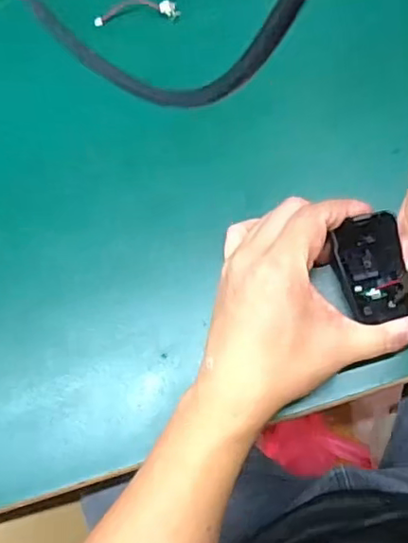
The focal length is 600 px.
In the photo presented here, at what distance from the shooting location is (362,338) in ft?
1.140

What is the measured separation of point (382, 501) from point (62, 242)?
0.330 meters

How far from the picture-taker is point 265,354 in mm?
339

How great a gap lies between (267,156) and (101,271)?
0.147m

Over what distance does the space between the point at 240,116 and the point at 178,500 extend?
0.894ft

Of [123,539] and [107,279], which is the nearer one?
[123,539]

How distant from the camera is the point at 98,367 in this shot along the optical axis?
424 mm

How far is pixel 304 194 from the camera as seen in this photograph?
0.457 m

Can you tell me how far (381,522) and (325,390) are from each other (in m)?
0.141

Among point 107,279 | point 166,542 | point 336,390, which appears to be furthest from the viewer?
point 107,279

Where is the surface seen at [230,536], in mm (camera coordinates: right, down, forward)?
(22, 222, 474)

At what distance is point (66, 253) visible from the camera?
0.438m

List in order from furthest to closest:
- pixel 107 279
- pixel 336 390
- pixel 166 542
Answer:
1. pixel 107 279
2. pixel 336 390
3. pixel 166 542

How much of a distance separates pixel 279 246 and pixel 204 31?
18.5cm

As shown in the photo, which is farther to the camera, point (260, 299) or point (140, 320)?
point (140, 320)

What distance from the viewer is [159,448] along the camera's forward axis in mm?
369

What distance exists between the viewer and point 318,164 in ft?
1.508

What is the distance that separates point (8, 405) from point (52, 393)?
35mm

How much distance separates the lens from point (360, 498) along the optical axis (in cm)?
49.0

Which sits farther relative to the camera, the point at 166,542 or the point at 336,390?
the point at 336,390

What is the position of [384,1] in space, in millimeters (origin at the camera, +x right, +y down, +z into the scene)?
(128, -186, 446)

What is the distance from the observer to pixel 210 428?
0.348m

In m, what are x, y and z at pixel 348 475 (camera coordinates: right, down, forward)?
(0.131, 0.184, 0.514)
